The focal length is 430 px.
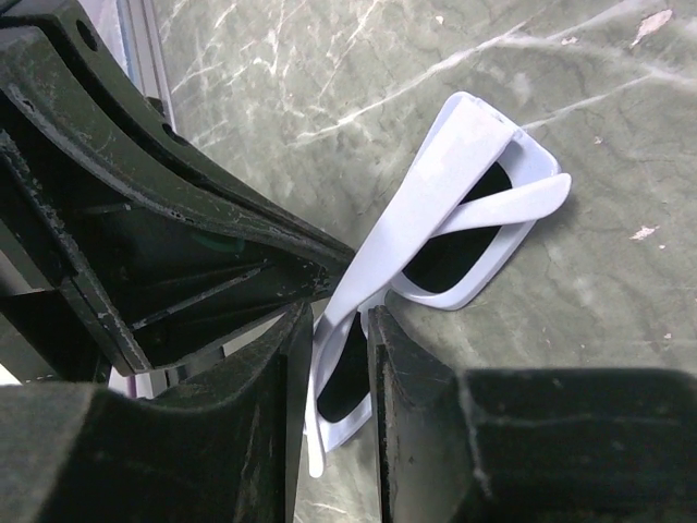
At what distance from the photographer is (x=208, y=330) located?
0.150 m

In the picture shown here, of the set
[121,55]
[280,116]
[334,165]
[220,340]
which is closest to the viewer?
[220,340]

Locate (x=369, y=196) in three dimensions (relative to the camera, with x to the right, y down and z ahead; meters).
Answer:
(0.005, -0.024, 0.168)

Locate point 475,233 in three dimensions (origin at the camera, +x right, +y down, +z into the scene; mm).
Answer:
(35, -7, 127)

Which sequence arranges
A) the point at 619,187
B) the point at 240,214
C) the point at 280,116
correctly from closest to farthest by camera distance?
the point at 619,187
the point at 240,214
the point at 280,116

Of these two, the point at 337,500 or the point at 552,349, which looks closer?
the point at 552,349

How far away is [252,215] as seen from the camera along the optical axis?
0.441 feet

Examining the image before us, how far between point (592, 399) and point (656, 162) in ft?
0.289

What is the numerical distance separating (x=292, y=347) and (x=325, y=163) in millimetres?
103

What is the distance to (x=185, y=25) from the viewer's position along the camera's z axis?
303 mm

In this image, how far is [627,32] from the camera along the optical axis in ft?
0.337

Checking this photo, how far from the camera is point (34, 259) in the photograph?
0.094m

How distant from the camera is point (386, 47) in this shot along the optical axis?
161 millimetres

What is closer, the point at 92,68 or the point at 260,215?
the point at 92,68

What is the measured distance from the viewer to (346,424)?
0.168m

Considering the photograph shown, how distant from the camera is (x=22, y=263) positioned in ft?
0.307

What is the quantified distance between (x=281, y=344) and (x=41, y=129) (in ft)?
0.220

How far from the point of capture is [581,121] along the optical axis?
0.364 feet

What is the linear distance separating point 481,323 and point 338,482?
0.106 m

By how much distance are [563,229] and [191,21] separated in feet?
0.964

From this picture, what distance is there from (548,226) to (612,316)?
0.093 ft

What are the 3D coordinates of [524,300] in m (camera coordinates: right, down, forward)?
(0.048, 0.012, 0.123)

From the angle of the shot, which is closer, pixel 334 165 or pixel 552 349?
pixel 552 349
